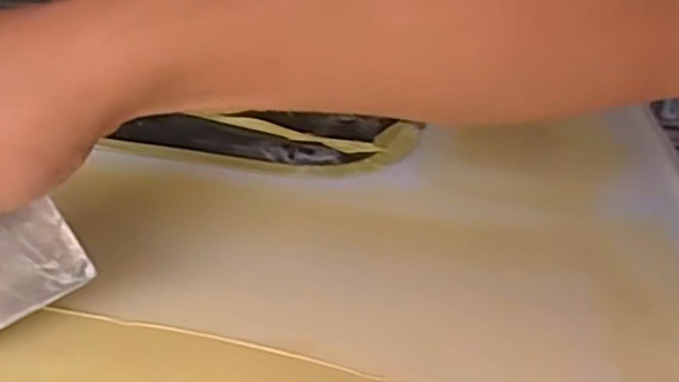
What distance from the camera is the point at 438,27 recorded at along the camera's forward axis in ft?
0.828

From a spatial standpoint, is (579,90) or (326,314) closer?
(579,90)

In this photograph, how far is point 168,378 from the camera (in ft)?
1.010

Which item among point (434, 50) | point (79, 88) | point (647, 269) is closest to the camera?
point (79, 88)

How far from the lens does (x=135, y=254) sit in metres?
0.371

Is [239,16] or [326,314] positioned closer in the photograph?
[239,16]

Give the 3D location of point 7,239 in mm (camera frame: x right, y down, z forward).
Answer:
(-128, 19, 274)

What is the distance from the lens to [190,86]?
248 mm

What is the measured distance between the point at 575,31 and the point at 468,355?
14.9 centimetres

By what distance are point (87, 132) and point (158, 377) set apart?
0.121 m

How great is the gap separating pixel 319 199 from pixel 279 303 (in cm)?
9.0

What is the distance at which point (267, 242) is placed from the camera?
386 millimetres

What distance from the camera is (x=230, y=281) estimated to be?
35.7 centimetres

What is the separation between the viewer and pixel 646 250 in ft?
1.390

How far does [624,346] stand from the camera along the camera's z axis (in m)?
0.353

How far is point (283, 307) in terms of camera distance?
1.134ft

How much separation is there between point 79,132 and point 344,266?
173 millimetres

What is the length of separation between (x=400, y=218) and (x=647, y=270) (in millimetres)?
127

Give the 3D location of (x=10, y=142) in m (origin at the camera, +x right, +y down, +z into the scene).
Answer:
(-0.104, -0.015, 0.225)

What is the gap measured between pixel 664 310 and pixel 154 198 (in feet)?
0.870

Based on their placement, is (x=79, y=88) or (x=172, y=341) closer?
(x=79, y=88)

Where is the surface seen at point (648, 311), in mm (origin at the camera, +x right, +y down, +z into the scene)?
(146, 57, 374)

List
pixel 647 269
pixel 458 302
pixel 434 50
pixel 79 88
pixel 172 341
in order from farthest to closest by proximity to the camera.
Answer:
pixel 647 269, pixel 458 302, pixel 172 341, pixel 434 50, pixel 79 88
